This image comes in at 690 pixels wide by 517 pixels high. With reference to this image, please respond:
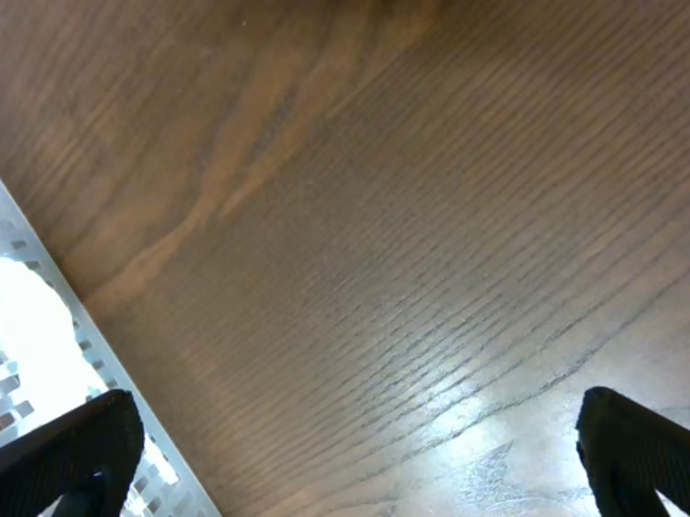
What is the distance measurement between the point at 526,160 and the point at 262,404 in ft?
0.619

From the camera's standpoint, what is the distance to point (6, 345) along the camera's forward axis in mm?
229

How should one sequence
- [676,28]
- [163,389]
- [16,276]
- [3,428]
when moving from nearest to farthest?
[676,28], [3,428], [16,276], [163,389]

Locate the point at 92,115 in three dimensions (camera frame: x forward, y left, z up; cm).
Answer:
(24.9, 13.5, 7.7)

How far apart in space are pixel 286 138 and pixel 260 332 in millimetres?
104

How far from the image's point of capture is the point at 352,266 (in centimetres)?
23.2

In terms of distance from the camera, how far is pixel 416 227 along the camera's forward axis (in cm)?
21.9

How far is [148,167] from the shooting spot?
0.813 feet

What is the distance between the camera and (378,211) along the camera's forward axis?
222 mm

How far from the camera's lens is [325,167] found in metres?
0.224

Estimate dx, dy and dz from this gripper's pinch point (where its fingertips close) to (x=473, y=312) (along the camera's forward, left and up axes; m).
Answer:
(0.127, -0.060, 0.009)

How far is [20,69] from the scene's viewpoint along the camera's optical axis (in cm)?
25.4

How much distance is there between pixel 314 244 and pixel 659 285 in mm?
157

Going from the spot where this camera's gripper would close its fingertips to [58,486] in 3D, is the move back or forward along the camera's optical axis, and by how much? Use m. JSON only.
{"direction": "back", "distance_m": 0.021}

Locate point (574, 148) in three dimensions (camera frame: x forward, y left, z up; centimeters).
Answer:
(19.4, -9.7, 4.6)

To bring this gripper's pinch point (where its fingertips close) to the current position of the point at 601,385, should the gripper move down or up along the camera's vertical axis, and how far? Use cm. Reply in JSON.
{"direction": "down", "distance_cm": 2.5}

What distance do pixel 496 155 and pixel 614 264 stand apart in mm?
70

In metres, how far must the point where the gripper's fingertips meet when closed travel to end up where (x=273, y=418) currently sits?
0.184

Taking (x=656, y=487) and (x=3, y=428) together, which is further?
(x=3, y=428)

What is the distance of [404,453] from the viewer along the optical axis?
0.817ft

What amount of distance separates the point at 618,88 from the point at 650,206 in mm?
50

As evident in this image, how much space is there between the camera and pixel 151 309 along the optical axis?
26.8 centimetres

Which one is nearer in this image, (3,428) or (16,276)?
(3,428)

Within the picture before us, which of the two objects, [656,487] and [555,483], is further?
[555,483]

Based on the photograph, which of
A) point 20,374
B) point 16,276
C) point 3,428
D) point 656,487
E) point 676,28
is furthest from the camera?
point 16,276

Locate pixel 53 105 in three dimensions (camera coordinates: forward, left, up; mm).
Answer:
(254, 159, 84)

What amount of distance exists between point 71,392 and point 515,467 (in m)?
0.235
